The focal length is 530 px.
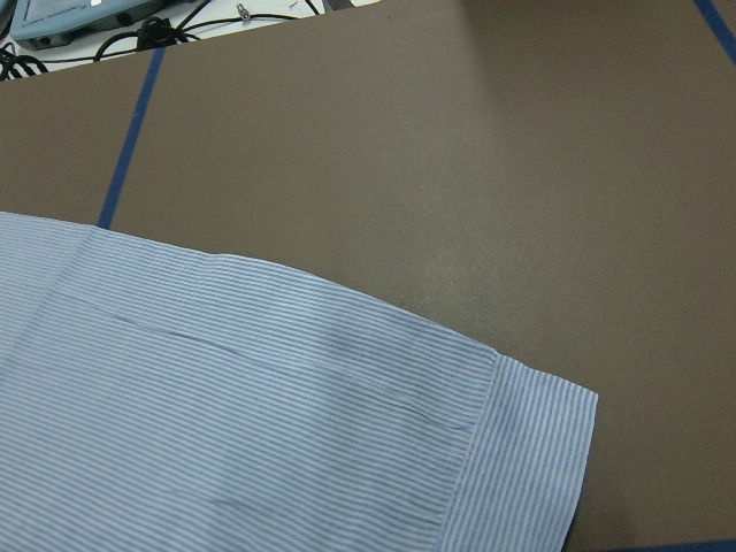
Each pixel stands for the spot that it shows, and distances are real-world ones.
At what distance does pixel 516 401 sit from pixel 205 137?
27.0 cm

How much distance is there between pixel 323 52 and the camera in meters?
0.397

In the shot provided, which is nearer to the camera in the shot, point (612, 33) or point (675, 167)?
point (675, 167)

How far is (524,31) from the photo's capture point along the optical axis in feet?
1.204

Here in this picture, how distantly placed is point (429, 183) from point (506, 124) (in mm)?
63

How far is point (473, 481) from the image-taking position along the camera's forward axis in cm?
21.2

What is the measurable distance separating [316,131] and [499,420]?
218 millimetres

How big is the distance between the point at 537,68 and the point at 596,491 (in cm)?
25.9

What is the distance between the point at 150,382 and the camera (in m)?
0.266

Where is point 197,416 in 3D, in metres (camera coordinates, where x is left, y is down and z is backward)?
(0.081, 0.067, -0.250)

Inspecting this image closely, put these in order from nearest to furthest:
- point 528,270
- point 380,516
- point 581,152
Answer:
point 380,516 → point 528,270 → point 581,152

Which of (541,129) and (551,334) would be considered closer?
(551,334)

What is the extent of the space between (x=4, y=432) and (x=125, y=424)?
0.219 feet

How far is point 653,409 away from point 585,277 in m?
0.067

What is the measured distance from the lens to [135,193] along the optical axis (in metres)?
0.347

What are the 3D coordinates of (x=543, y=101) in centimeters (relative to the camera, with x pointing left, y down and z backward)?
(-10.7, -10.6, -32.6)

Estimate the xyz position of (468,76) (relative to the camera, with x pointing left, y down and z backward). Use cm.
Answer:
(-6.6, -13.1, -35.2)

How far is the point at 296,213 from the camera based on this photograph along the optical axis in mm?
312

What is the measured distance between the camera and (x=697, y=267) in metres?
0.247

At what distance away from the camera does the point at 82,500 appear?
0.237m

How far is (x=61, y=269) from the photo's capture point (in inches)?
12.63

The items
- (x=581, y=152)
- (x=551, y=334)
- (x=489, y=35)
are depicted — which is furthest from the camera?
(x=489, y=35)
